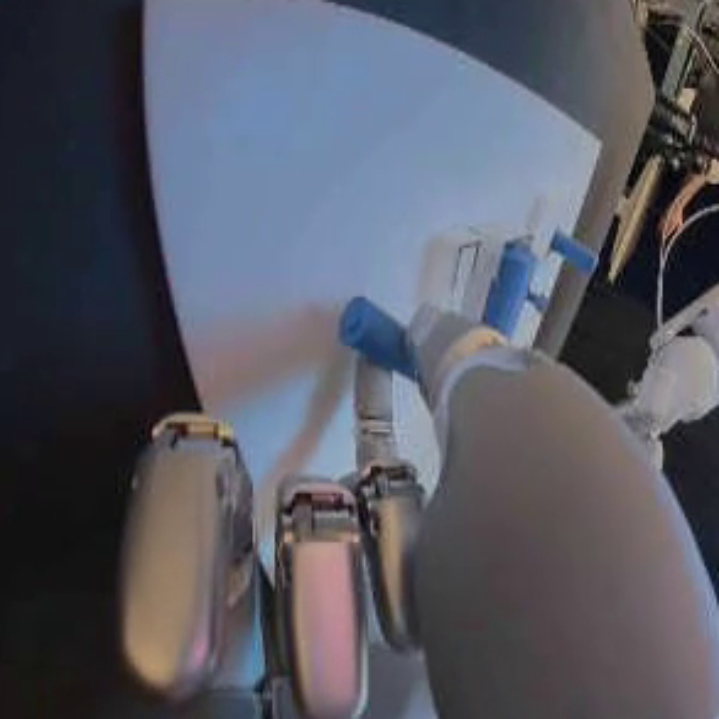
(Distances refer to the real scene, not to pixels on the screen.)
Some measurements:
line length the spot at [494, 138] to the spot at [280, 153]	0.112 m
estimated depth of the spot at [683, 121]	0.426 m
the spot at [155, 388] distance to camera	0.088 m
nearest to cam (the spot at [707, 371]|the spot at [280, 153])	the spot at [280, 153]
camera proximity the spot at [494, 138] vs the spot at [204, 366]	the spot at [204, 366]
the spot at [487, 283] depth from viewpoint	0.169 m
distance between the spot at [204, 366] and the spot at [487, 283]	0.139 m
